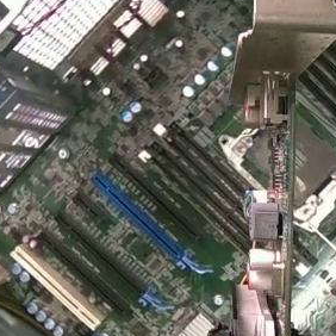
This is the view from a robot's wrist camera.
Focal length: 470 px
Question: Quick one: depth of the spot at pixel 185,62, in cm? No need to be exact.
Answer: 36

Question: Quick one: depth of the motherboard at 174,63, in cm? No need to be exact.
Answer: 37

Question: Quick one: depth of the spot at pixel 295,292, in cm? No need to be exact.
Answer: 35

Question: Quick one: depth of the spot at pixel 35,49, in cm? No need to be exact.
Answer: 30

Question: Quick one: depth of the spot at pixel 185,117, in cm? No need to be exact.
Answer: 36

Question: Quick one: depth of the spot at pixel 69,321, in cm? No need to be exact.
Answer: 38

